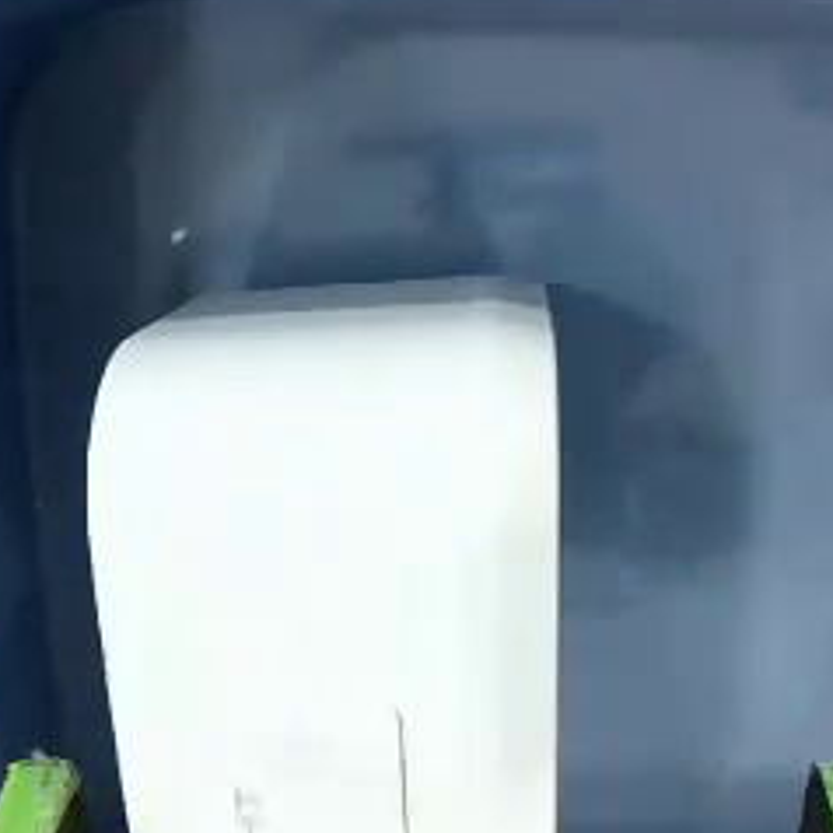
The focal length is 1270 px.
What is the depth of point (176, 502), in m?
0.123
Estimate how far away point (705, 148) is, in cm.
18.0
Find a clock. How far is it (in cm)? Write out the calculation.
Location: (330, 733)
Edge pixels: (120, 764), (554, 764)
Size in pixels = 554 - 120 = 434 px
Real size ≈ 4.6 cm
Depth = focal length × real size / size in pixels = 1270 × 4.6 / 434 = 13.5 cm
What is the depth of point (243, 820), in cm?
13.2
